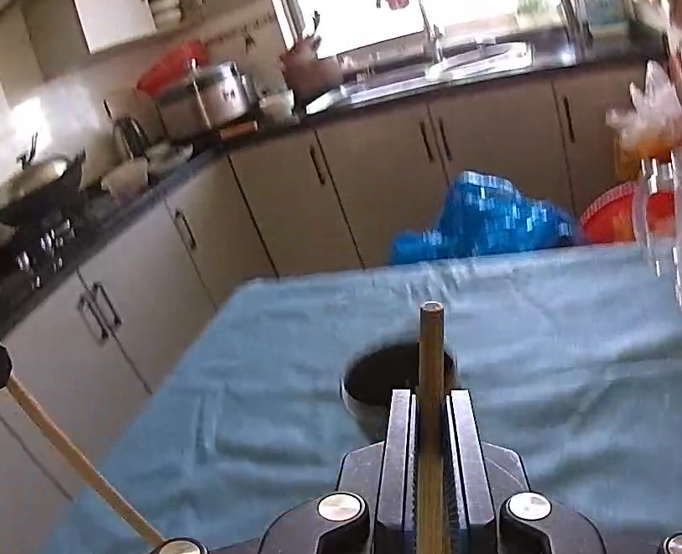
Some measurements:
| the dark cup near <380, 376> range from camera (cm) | 37.3 |
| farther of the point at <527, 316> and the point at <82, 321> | point at <82, 321> |
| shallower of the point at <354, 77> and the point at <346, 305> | point at <346, 305> |
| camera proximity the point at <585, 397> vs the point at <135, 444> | point at <585, 397> |
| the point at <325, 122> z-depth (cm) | 155.1 |
